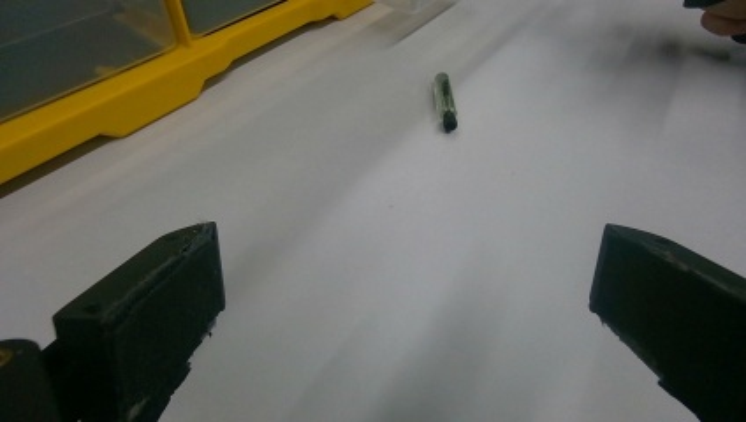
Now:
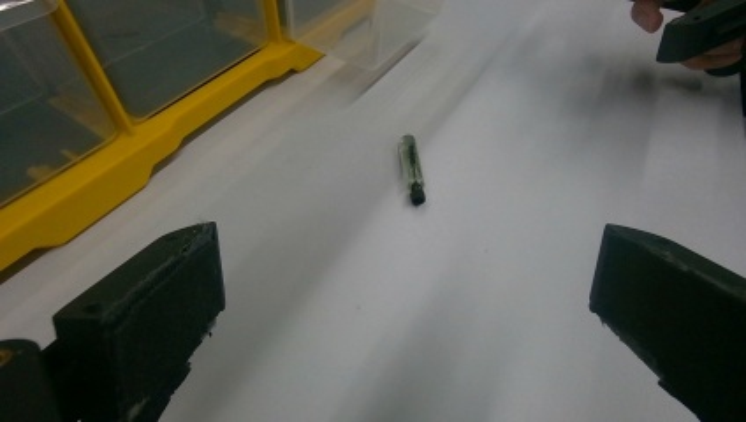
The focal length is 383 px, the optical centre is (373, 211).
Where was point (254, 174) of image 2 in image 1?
[296, 97]
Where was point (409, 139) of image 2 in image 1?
[442, 77]
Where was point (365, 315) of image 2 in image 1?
[397, 214]
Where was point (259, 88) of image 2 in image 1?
[301, 29]
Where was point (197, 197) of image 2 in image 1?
[244, 111]
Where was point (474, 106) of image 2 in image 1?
[504, 58]
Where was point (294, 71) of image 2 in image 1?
[335, 18]
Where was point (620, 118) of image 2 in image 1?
[645, 79]
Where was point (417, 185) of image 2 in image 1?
[450, 113]
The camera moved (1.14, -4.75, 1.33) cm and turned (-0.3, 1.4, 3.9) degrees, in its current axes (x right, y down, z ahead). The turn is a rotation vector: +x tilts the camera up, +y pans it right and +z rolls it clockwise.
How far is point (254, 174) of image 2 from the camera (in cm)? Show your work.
Match in image 1: (296, 97)
Lens distortion: small
Corrected for the turn = (296, 97) rotated by (0.3, -1.4, -3.9) degrees = (278, 100)
Shift in y = 100 - 174 = -74 px
Pixels from centre = 100 - 211 = -111 px
Depth = (focal length * move down - pixels from centre * move ahead) / shift = (383 * (-4.75) - (-111) * 1.33) / (-74) = (-1819.25 - (-147.63)) / (-74) = -1671.62 / (-74) = 22.6 cm
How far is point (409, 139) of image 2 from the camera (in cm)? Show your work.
Match in image 1: (442, 77)
Lens distortion: small
Corrected for the turn = (442, 77) rotated by (0.3, -1.4, -3.9) degrees = (423, 71)
Shift in y = 71 - 139 = -68 px
Pixels from centre = 71 - 211 = -140 px
Depth = (focal length * move down - pixels from centre * move ahead) / shift = (383 * (-4.75) - (-140) * 1.33) / (-68) = (-1819.25 - (-186.2)) / (-68) = -1633.05 / (-68) = 24.0 cm
